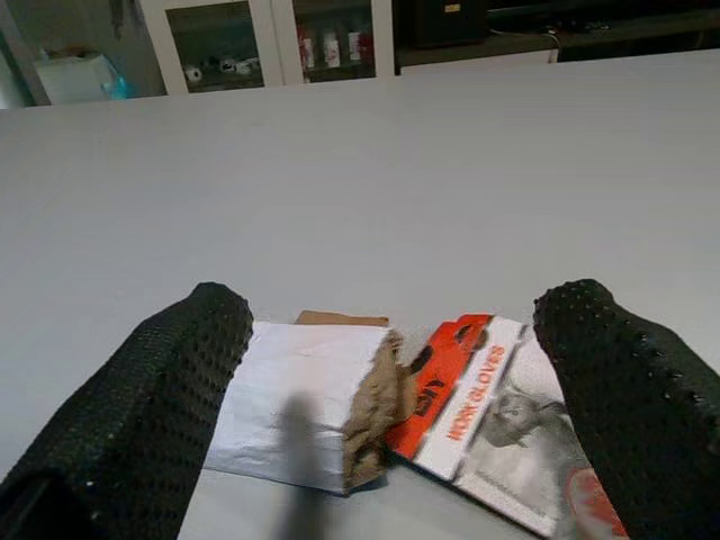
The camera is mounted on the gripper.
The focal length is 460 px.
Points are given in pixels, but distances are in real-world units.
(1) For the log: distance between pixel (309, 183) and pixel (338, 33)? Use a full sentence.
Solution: As the crow flies, pixel (309, 183) to pixel (338, 33) is 44.1 inches.
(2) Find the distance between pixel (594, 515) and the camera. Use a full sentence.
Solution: The picture puts pixel (594, 515) at a depth of 4.7 inches.
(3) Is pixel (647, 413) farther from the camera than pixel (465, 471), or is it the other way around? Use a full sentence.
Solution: Checking pixel (647, 413) against pixel (465, 471), the farther from the camera turns out to be pixel (465, 471).
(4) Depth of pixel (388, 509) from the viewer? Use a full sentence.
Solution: From the viewpoint of this photo, pixel (388, 509) is 5.3 inches away.
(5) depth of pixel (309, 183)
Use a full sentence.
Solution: Along the camera's viewing axis, pixel (309, 183) is 13.1 inches out.
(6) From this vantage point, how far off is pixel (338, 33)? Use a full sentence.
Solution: Pixel (338, 33) is at a depth of 50.2 inches.
